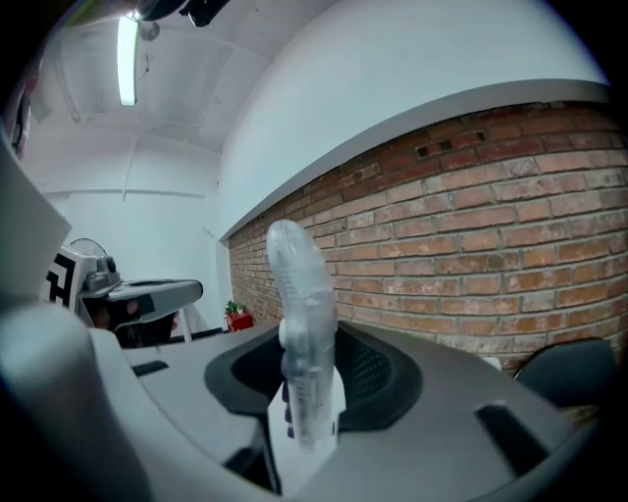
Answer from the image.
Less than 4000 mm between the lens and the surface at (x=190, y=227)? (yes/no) yes
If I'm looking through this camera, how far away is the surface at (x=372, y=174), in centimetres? 47.6
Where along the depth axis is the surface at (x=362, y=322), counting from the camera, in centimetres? 51.2
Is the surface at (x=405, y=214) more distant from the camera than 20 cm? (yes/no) yes
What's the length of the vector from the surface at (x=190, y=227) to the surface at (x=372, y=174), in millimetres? 2351
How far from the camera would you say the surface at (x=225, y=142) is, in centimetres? 196.8
